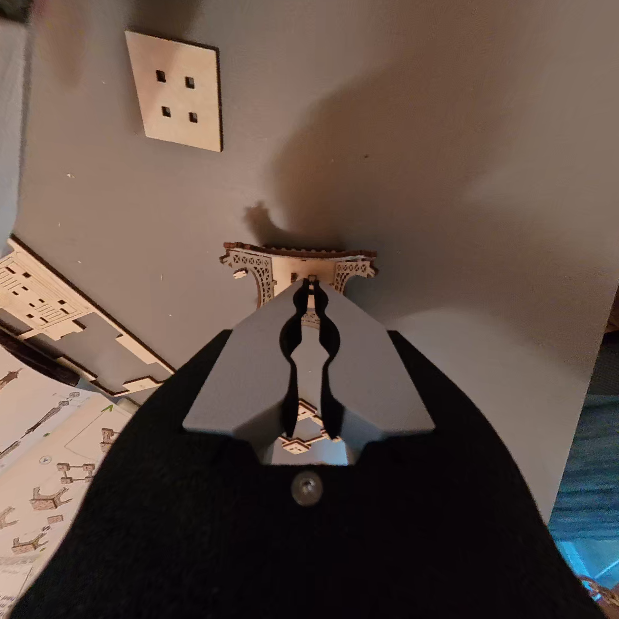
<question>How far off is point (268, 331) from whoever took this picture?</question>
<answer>9.6 cm.</answer>
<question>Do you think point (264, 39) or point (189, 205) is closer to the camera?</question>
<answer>Point (264, 39).</answer>
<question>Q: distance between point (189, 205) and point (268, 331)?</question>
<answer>8.5 cm.</answer>
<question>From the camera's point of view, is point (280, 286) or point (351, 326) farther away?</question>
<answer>Point (280, 286).</answer>
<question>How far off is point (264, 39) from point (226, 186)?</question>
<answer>5.5 cm.</answer>
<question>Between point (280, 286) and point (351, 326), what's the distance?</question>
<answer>7.0 cm.</answer>
